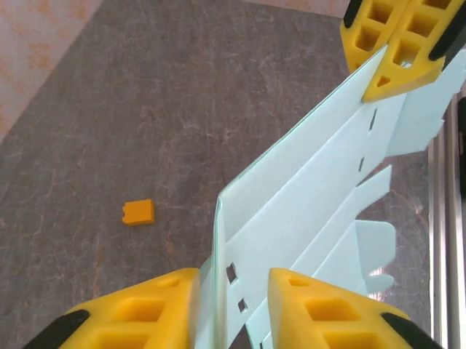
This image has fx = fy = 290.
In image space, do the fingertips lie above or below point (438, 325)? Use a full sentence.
The fingertips appear above point (438, 325) in the image.
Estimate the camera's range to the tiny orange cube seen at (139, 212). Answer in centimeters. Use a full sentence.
Relative to the camera, the tiny orange cube seen at (139, 212) sits at a depth of 41.5 cm.
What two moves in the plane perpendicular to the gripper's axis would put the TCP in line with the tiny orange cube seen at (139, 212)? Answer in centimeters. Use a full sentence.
To center the tiny orange cube seen at (139, 212) on the tool axis, the gripper moves 13.6 cm to the left and 15.8 cm down.
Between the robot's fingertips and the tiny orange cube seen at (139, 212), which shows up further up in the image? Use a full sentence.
The tiny orange cube seen at (139, 212) is further up in the image.
